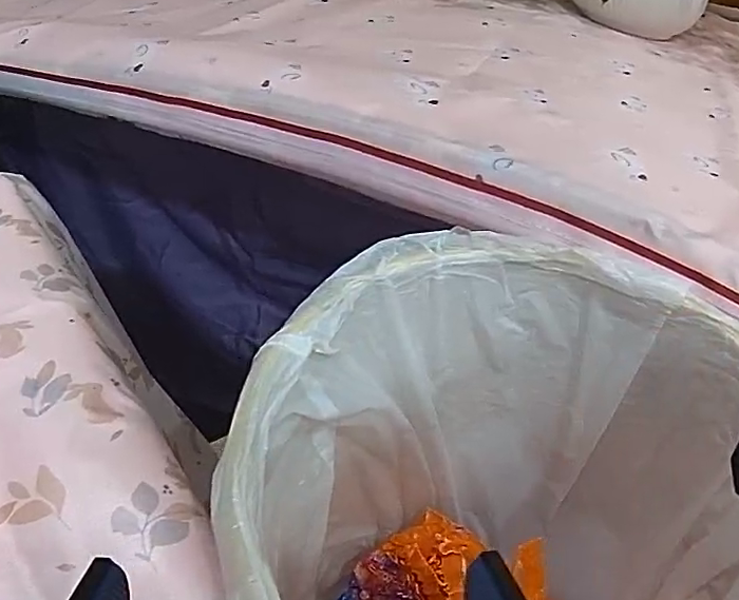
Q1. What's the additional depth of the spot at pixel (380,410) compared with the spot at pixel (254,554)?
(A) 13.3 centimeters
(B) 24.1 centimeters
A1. A

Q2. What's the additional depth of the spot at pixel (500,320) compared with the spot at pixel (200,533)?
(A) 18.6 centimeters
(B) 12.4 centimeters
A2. B

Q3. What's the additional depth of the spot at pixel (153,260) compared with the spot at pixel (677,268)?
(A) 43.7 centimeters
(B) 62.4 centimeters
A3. A

